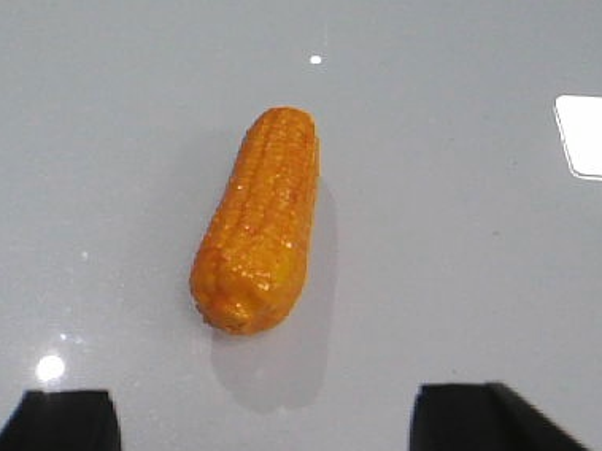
<question>The stubby orange-yellow corn cob width in mm? Number only.</question>
<answer>43</answer>
<question>What's the depth to the stubby orange-yellow corn cob in mm? Number only.</question>
<answer>310</answer>
